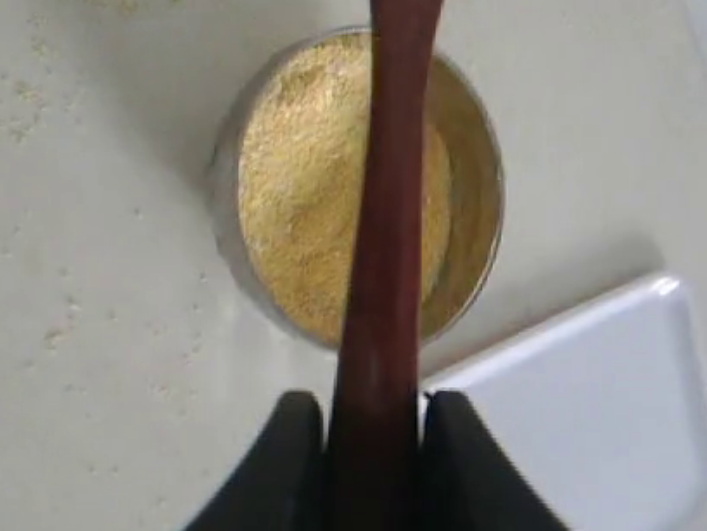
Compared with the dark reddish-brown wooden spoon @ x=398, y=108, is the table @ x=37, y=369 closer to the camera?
no
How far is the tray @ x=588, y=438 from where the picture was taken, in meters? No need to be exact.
Approximately 0.52 m.
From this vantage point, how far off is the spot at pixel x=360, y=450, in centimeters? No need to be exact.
Depth: 10 cm.
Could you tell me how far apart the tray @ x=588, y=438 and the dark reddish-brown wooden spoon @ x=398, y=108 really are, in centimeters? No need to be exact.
About 45 cm.
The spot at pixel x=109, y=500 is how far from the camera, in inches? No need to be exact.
It's about 14 in away.
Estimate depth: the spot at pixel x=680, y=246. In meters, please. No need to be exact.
Close to 0.58 m.
